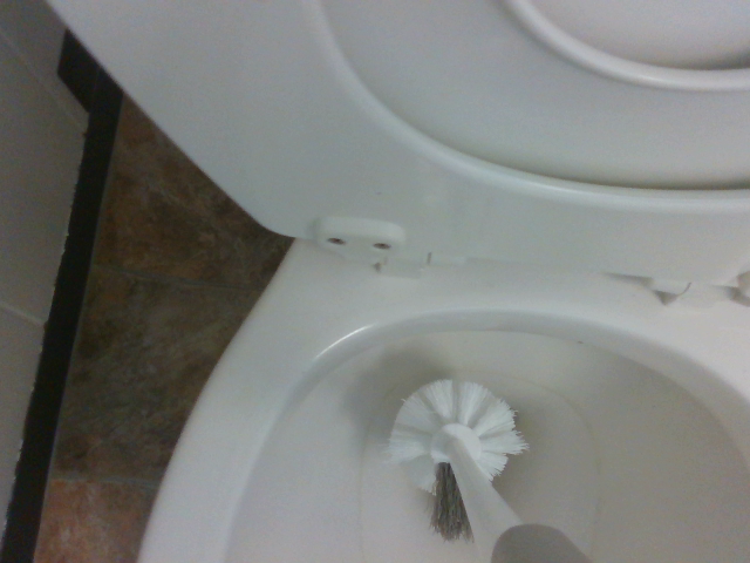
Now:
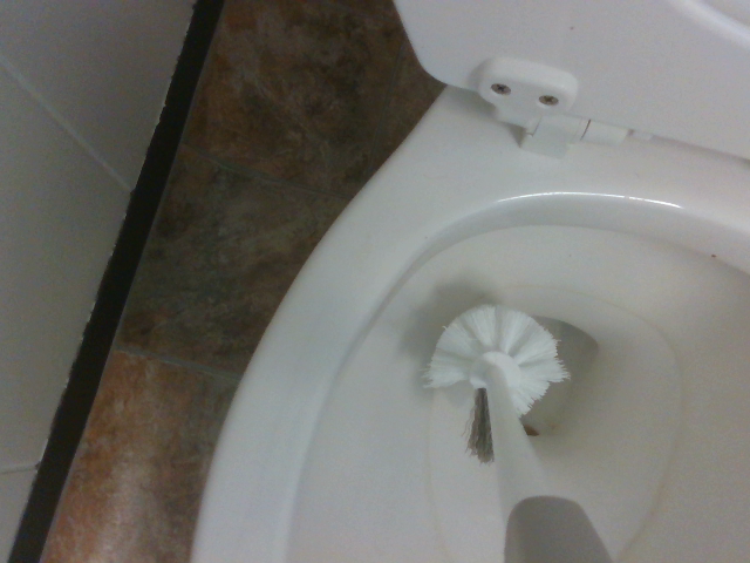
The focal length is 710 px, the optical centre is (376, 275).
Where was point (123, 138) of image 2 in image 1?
[29, 276]
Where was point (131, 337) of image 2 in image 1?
[67, 463]
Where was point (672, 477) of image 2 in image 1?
[596, 536]
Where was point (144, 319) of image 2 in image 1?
[79, 443]
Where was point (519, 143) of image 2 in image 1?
[378, 270]
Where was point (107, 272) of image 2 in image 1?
[31, 407]
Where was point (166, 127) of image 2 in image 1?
[76, 251]
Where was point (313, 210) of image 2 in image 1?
[235, 307]
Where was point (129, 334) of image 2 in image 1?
[65, 461]
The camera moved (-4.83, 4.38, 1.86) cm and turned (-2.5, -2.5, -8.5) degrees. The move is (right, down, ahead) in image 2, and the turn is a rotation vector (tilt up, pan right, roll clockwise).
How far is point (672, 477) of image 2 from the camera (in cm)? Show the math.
Same point in image 1: (596, 536)
Lens distortion: small
Corrected for the turn = (596, 536) rotated by (2.5, 2.5, 8.5) degrees = (588, 536)
Parallax in x = 588 − 672 = -84 px
Pixels from centre = 588 − 376 = 212 px
Depth = (focal length × move right − pixels from centre × move ahead) ÷ parallax = (710 × (-4.83) − 212 × 1.86) ÷ (-84) = (-3429.3 − 394.32) ÷ (-84) = -3823.62 ÷ (-84) = 45.5 cm
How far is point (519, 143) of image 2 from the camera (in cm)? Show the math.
Same point in image 1: (378, 270)
Lens distortion: small
Corrected for the turn = (378, 270) rotated by (2.5, 2.5, 8.5) degrees = (412, 242)
Parallax in x = 412 − 519 = -107 px
Pixels from centre = 412 − 376 = 36 px
Depth = (focal length × move right − pixels from centre × move ahead) ÷ parallax = (710 × (-4.83) − 36 × 1.86) ÷ (-107) = (-3429.3 − 66.96) ÷ (-107) = -3496.26 ÷ (-107) = 32.7 cm
